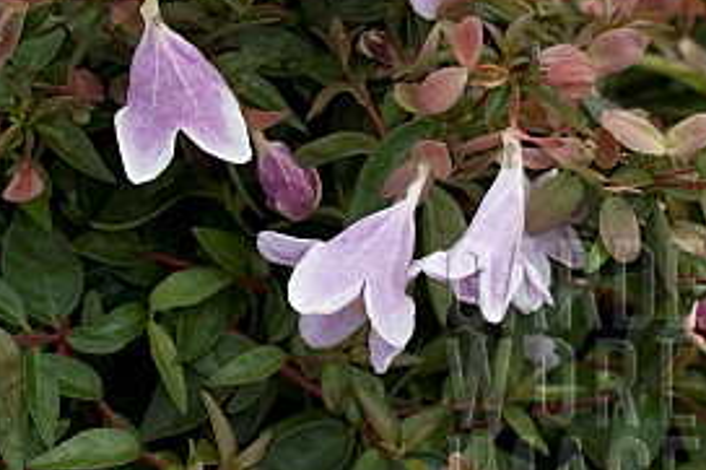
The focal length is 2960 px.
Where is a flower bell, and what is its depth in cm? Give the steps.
Position in the image: (354, 279)
Endpoints: (310, 344), (426, 170)
Apparent size = √((426 − 310)² + (344 − 170)²) = 209 px
Physical size ≈ 3.0 cm
Distance = focal length × physical size / apparent size = 2960 × 3.0 / 209 = 42.5 cm
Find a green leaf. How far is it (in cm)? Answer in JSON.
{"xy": [3, 395], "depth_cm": 42.7}
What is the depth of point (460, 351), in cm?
46.3
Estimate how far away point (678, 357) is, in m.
0.471
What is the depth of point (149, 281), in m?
0.461
